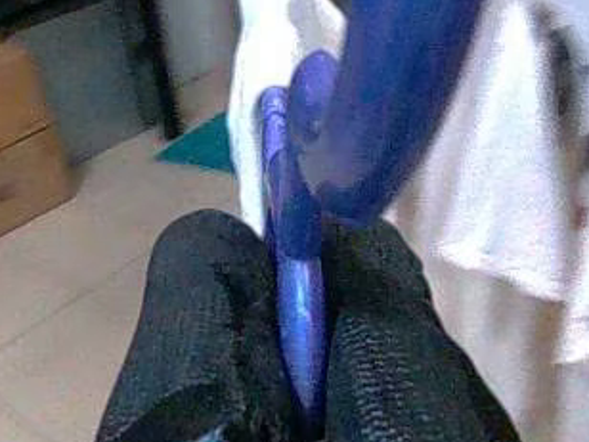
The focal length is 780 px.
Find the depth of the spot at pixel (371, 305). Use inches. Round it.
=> ~3 in
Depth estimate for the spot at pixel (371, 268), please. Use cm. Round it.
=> ~8 cm
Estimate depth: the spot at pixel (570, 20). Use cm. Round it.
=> ~59 cm
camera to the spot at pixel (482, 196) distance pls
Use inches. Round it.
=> ~25 in
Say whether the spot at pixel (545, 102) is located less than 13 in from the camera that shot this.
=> no
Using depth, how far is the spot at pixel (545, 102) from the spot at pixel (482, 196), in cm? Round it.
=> ~9 cm
